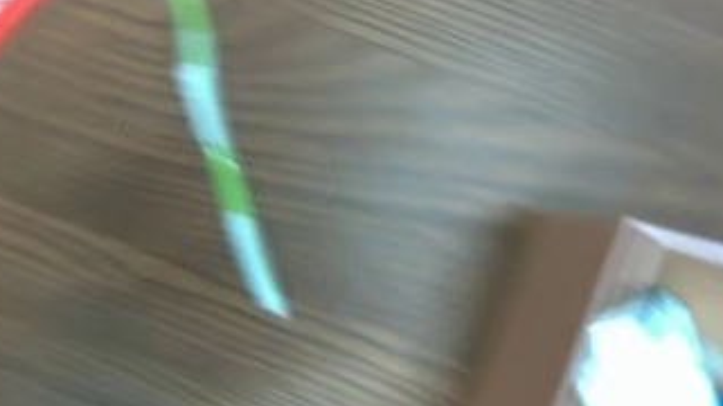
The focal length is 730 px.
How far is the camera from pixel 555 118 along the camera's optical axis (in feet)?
1.151

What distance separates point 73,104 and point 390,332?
18.2cm

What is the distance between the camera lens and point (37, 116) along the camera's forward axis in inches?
12.77

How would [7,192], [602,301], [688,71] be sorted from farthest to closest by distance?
1. [688,71]
2. [7,192]
3. [602,301]

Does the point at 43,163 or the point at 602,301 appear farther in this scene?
the point at 43,163

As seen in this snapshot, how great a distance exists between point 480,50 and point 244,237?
13.7 centimetres

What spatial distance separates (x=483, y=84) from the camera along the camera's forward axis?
34.7 centimetres

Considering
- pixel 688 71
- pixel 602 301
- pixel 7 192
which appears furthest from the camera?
pixel 688 71

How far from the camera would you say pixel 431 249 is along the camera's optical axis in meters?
0.347

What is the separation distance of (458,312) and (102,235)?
0.170 meters

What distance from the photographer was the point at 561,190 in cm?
35.2

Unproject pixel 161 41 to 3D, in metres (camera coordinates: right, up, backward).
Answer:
(-0.092, 0.073, -0.330)

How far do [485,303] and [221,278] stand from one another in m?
0.124

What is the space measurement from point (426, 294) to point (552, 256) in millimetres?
62

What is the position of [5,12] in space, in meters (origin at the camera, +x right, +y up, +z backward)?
(-0.163, 0.088, -0.321)

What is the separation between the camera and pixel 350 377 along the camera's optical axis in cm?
34.5

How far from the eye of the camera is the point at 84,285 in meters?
0.329

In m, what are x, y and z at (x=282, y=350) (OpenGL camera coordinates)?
(-0.038, -0.070, -0.341)

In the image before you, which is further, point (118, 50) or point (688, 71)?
point (688, 71)

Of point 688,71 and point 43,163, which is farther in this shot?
point 688,71

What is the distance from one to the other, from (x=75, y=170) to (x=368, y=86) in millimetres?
140

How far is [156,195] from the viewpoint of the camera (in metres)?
0.332

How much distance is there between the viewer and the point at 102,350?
0.331 metres
